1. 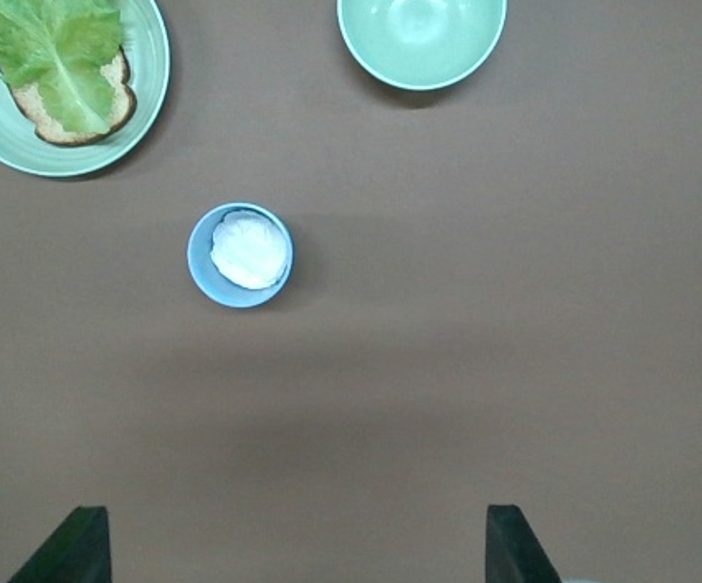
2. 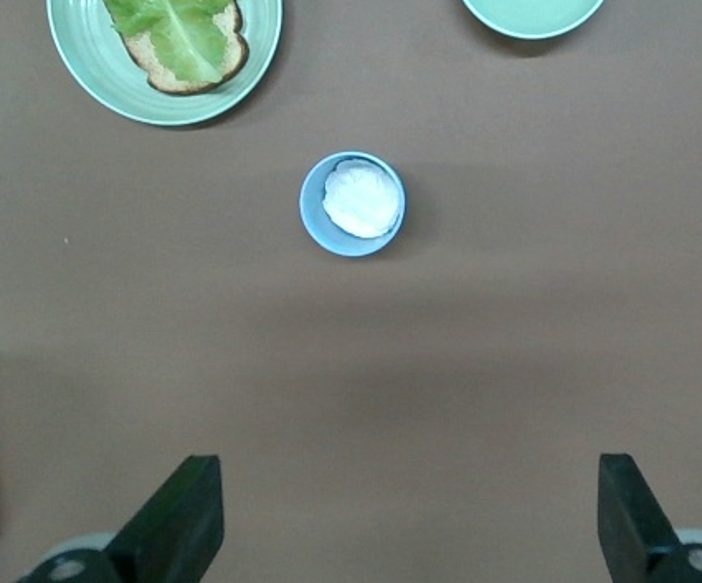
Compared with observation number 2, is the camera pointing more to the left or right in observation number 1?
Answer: right
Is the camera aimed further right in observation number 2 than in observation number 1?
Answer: no
